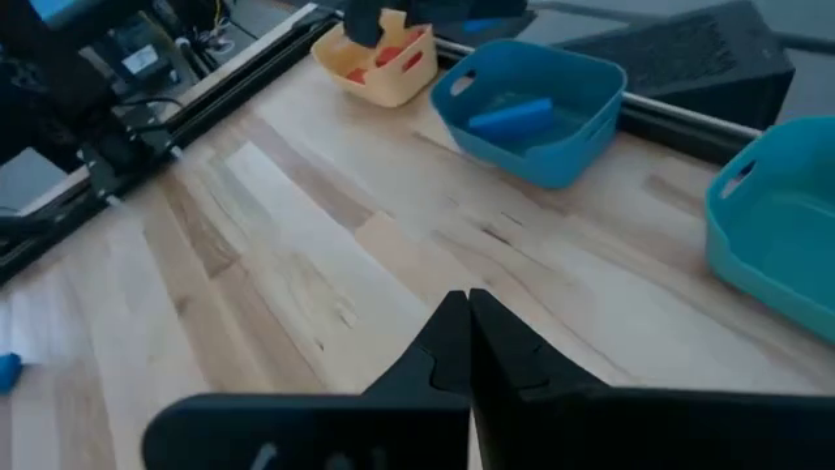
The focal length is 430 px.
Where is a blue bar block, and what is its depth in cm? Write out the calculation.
Pixel: (9, 360)
Opposite edges: (11, 354), (11, 389)
Size in the image = 389 - 354 = 35 px
Physical size ≈ 3.5 cm
Distance from the camera = focal length × physical size / size in the image = 430 × 3.5 / 35 = 43.0 cm
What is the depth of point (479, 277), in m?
0.33
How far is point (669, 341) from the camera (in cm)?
25.9
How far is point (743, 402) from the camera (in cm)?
3.4
